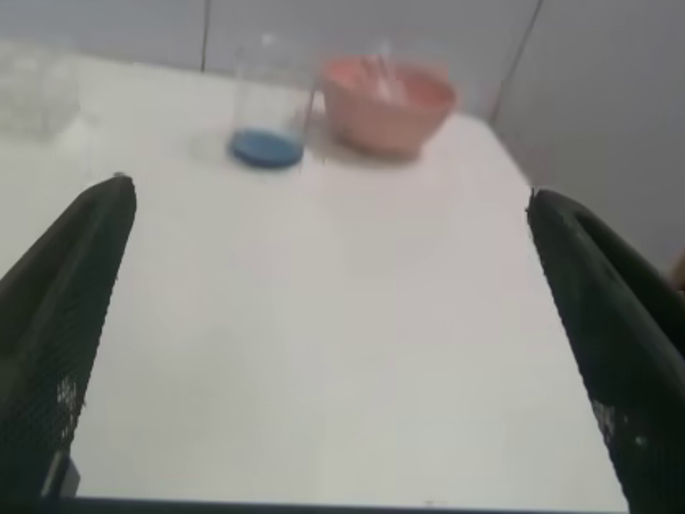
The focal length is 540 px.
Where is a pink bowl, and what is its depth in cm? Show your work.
Position in the image: (383, 127)
Edges: (325, 101), (447, 115)
Span in the image = sqrt((447 - 325)^2 + (115 - 101)^2) = 123 px
Real span ≈ 12.4 cm
Depth = focal length * real span / span in the image = 540 * 12.4 / 123 = 54.4 cm
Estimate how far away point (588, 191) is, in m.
0.786
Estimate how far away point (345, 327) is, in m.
0.348
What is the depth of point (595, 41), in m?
0.659
